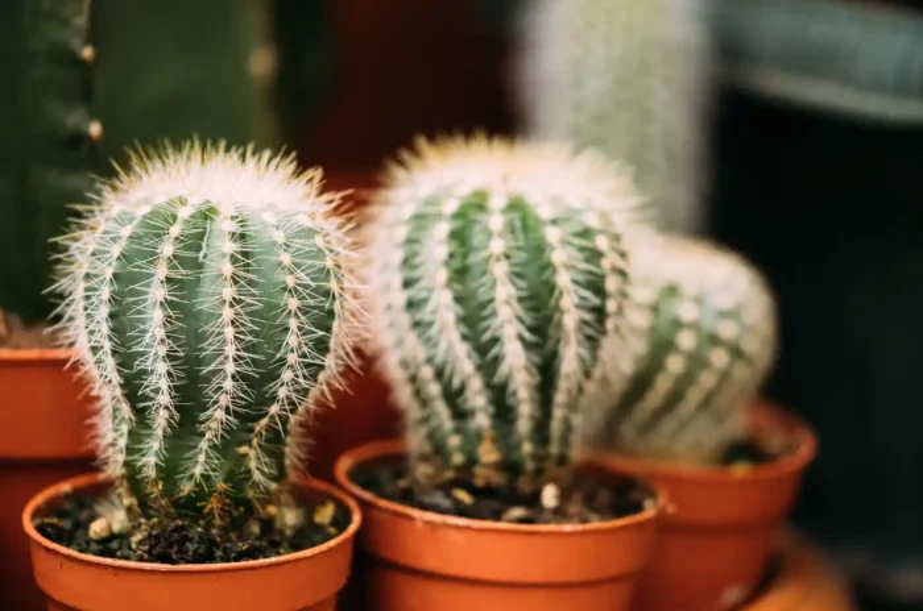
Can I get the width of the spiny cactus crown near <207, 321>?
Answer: 50 mm
